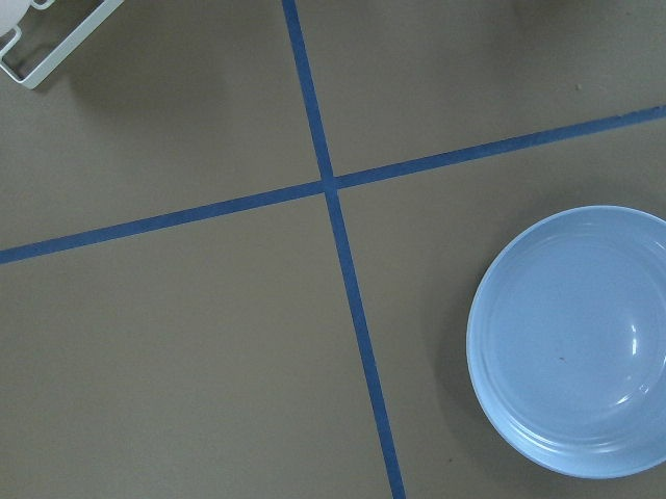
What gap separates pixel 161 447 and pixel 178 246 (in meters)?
0.154

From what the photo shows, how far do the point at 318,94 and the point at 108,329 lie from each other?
0.240 meters

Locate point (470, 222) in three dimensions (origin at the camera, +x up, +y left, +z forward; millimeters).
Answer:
(23, -107, 376)

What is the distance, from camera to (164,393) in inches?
14.56

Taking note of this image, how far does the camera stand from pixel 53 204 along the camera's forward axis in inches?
14.39

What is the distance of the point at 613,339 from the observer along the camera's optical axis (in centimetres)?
37.9

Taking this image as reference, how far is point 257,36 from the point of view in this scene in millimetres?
368

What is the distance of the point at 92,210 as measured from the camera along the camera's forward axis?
36.6 cm

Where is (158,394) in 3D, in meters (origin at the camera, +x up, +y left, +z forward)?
(-0.109, 0.133, 0.370)

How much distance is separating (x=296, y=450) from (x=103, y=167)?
0.261 metres

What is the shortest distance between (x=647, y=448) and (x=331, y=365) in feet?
0.812

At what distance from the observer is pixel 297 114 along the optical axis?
1.213ft

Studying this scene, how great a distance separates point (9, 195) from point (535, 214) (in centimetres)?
40.3

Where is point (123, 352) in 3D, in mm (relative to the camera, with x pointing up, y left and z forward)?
(-77, 160, 368)

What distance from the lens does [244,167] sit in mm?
369

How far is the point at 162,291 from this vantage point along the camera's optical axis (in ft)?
1.209

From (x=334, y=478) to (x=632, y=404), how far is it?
0.239m

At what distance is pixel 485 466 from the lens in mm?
380
